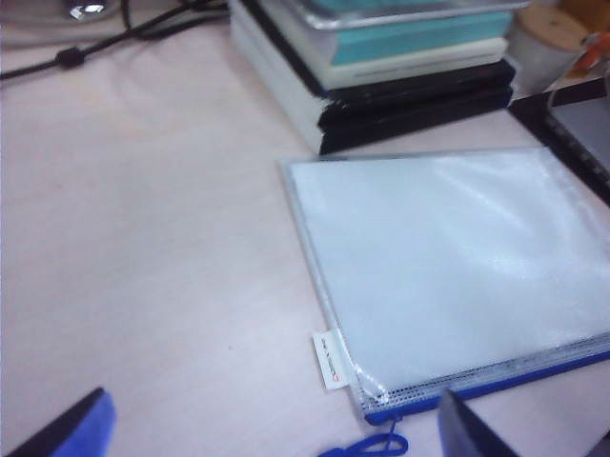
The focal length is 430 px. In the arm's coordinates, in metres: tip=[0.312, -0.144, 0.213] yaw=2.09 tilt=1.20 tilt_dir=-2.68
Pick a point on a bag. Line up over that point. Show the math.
Bag: at (449, 267)
Where the gripper would land: below the picture
Gap right in the picture ≈ 0.160 m
Gap up in the picture ≈ 0.190 m
Picture right, in the arm's axes = (cos(yaw), sin(yaw)) = (cos(2.09), sin(2.09)) = (-0.496, 0.868)
Picture up, in the arm's axes = (-sin(yaw), cos(yaw)) = (-0.868, -0.496)
Move = gap right × picture right + gap up × picture up = 0.160 × (-0.496, 0.868) + 0.190 × (-0.868, -0.496) = (-0.244, 0.045) m
Target = tip + move = (0.312, -0.144) + (-0.244, 0.045) = (0.068, -0.099) m
Distance to move = √((-0.244)² + 0.045²) = 0.248 m
Already lined up (within 0.02 m)? 0.248 ≥ 0.02, so no
